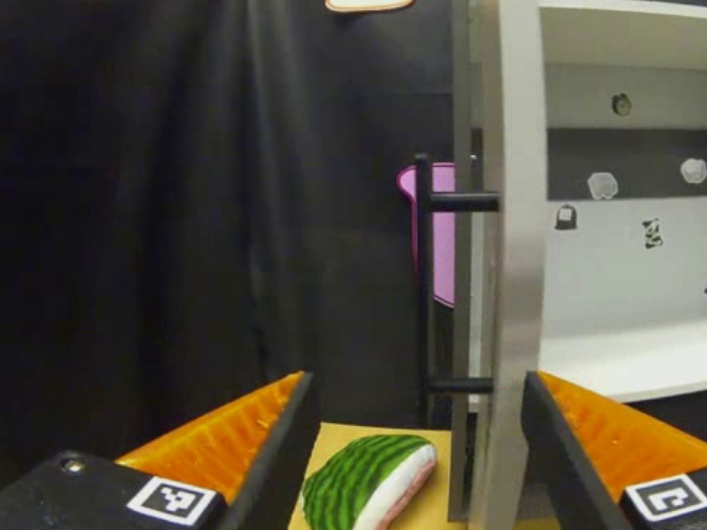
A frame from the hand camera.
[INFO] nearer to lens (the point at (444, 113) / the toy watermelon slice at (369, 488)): The toy watermelon slice at (369, 488)
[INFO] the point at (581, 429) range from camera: 9.9 centimetres
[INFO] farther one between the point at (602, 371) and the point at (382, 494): The point at (382, 494)
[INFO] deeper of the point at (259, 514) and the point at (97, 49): The point at (97, 49)
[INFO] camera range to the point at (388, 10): 35.8 centimetres
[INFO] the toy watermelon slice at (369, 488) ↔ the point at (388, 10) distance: 43.7 centimetres
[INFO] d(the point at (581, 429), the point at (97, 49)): 32.8 centimetres
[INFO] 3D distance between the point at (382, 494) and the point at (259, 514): 23.9 centimetres
